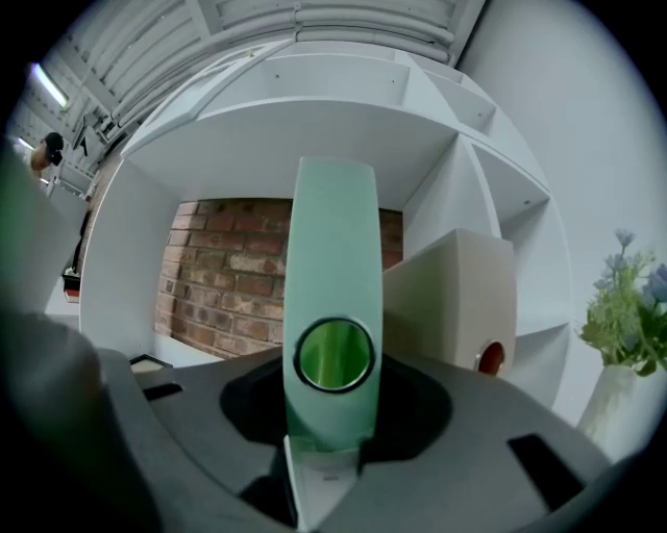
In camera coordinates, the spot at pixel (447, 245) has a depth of 3.4 inches.
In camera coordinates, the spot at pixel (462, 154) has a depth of 5.9 inches.
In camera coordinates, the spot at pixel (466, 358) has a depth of 2.5 inches.
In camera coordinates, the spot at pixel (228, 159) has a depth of 9.4 inches.
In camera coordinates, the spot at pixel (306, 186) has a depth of 2.9 inches.
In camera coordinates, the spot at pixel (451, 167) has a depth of 6.9 inches.
